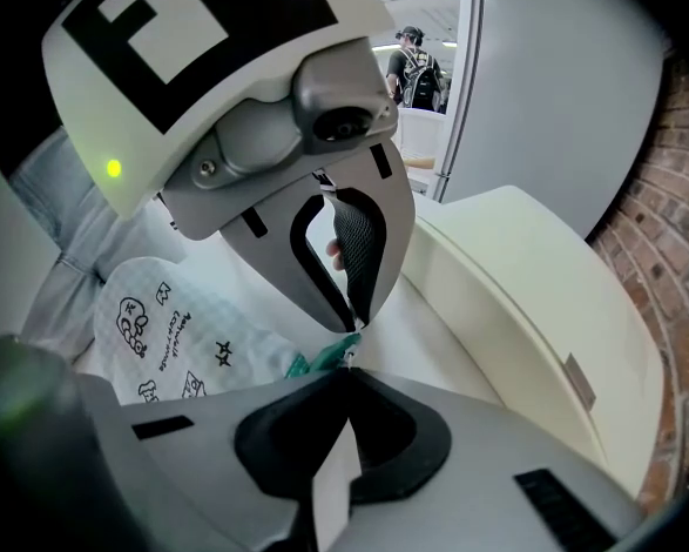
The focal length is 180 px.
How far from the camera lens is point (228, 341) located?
9.7cm

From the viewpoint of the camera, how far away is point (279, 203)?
0.284ft

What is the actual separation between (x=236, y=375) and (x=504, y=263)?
0.588 feet

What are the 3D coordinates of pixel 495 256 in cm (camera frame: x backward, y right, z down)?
(-9.6, 10.0, -1.4)

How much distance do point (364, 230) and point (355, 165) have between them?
0.041 metres

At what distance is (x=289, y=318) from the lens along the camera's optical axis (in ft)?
0.457

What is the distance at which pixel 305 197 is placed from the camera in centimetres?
8.9

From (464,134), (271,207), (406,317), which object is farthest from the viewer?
(464,134)

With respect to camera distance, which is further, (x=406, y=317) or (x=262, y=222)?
(x=406, y=317)

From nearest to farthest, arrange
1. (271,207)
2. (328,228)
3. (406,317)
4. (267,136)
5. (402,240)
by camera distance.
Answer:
(267,136), (271,207), (402,240), (406,317), (328,228)

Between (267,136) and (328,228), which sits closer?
(267,136)

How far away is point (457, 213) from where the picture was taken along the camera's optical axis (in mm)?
127

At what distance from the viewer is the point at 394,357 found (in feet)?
0.385

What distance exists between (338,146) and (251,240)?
0.214ft

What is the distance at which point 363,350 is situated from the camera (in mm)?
121

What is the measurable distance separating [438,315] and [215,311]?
0.168 m

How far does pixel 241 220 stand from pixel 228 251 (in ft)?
0.482

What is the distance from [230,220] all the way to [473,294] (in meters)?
0.145

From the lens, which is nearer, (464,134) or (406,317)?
(406,317)

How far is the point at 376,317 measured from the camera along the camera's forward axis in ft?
0.456

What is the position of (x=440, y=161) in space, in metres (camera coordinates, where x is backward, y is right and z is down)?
(-0.502, 0.325, -0.394)

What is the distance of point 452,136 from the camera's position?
0.425 meters

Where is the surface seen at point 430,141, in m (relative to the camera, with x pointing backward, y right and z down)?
(-0.893, 0.529, -0.847)
